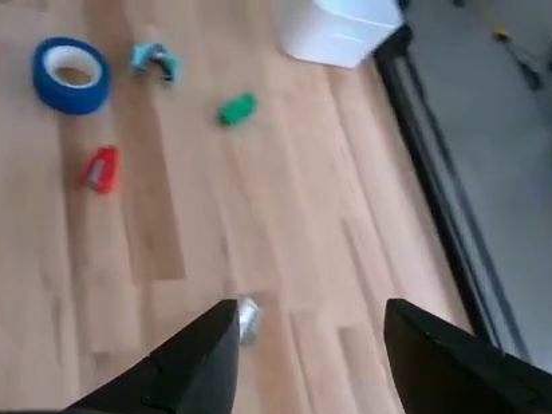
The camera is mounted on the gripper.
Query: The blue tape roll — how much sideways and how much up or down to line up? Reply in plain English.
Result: To face the blue tape roll head-on, the hand should translate 197 millimeters left and 77 millimeters up.
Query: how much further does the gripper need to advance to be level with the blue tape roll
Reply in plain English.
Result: In the gripper's forward direction, the gap from the tips to the blue tape roll measures 307 millimeters.
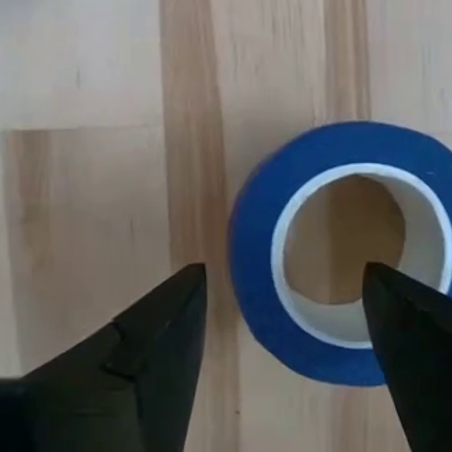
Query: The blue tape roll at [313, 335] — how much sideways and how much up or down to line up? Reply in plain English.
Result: To face the blue tape roll at [313, 335] head-on, the hand should translate 4 millimeters right and 9 millimeters down.
